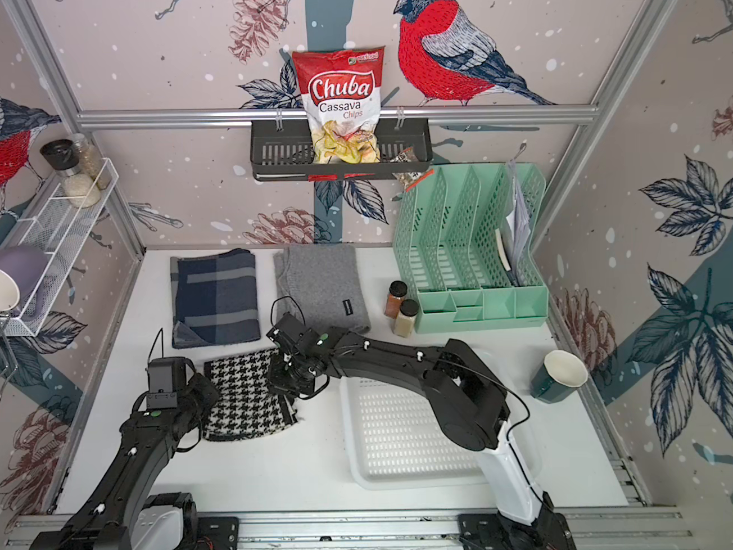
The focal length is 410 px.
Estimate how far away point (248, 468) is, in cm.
85.4
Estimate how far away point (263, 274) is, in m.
1.166
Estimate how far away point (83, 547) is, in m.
0.434
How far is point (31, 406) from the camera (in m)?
0.840
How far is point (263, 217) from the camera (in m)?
1.218
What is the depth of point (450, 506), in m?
0.789
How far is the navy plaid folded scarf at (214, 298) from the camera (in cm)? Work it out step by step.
Actual span ≈ 22.9 cm
Edge pixels: (171, 301), (257, 295)
Span in the image = √((257 - 171)² + (301 - 295)²) = 86 px
Distance = focal length × actual span / span in the image = 410 × 22.9 / 86 = 109.2 cm
